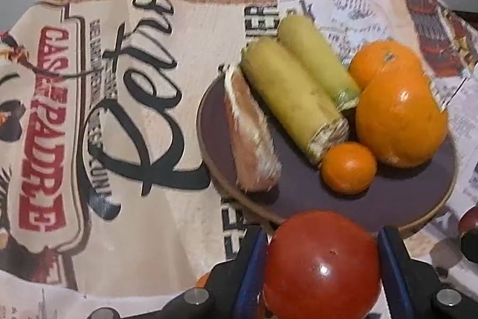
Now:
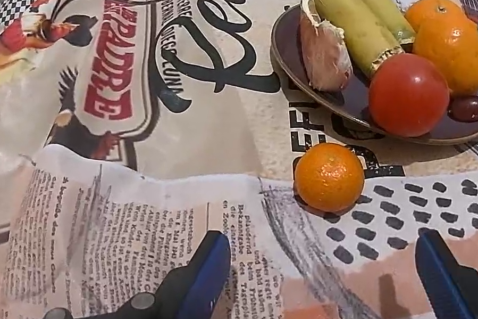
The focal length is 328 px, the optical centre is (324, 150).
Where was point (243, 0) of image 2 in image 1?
[174, 64]
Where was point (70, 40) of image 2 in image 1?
[2, 136]
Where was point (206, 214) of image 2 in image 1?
out of view
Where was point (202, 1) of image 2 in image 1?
[129, 74]
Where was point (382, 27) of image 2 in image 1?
[318, 96]
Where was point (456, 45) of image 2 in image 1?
[404, 112]
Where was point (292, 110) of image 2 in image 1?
[225, 208]
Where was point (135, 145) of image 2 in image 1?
[73, 259]
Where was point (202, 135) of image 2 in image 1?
[134, 247]
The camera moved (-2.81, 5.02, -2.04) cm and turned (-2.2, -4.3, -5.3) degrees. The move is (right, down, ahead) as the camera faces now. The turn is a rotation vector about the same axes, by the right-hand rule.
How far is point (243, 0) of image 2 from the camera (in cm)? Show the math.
Match in image 1: (174, 64)
Lens distortion: too large to triangulate
Estimated depth ≈ 30.7 cm
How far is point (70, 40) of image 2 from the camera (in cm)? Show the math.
Match in image 1: (2, 136)
Lens distortion: too large to triangulate
Estimated depth ≈ 19.8 cm
